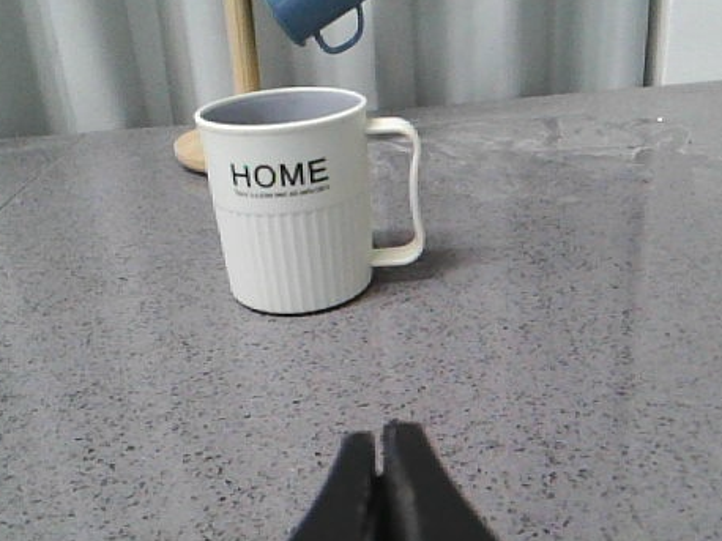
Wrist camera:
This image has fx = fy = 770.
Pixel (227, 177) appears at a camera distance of 36.2 centimetres.
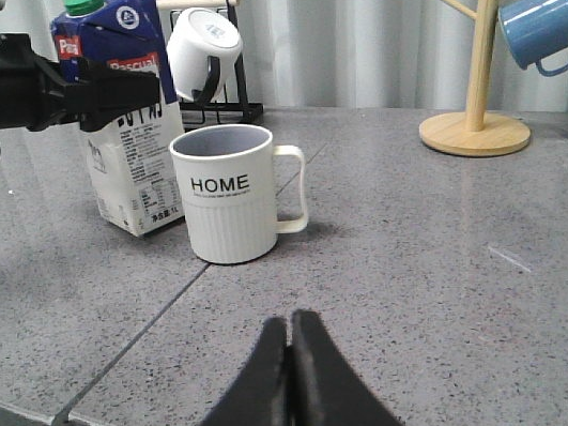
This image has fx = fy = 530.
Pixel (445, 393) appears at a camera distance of 29.6 centimetres.
